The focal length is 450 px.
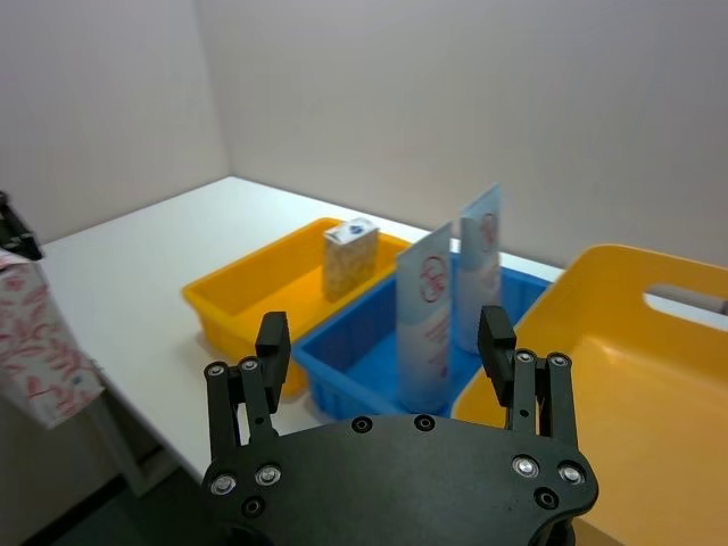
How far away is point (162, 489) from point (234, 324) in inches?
34.93

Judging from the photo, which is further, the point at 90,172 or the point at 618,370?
the point at 90,172

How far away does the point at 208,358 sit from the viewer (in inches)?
20.09

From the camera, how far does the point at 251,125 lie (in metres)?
0.92

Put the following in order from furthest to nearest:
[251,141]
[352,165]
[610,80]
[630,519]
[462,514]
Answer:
1. [251,141]
2. [352,165]
3. [610,80]
4. [630,519]
5. [462,514]

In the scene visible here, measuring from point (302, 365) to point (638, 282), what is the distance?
323 millimetres

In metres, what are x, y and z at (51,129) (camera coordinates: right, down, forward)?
(-0.546, -0.246, 0.768)

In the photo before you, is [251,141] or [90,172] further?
[251,141]

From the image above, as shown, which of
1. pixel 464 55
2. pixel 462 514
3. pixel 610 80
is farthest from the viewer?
pixel 464 55

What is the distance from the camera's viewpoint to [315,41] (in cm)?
72.2

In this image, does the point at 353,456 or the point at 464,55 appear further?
the point at 464,55

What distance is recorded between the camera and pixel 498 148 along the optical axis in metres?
0.61

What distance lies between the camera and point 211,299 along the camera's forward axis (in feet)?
1.70

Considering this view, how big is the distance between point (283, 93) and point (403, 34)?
0.28m

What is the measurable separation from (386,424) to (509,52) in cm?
55.4

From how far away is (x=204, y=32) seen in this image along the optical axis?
88.2cm

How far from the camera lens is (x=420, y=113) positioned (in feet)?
2.17

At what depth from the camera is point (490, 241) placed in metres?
0.42

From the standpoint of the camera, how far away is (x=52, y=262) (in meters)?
0.73

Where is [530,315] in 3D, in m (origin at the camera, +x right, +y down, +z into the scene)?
(0.126, 0.034, 0.342)

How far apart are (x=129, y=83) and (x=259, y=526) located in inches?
36.86

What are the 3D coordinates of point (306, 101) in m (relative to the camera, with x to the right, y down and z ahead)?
(-0.105, -0.301, 0.793)

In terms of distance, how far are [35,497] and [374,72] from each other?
1.10 metres
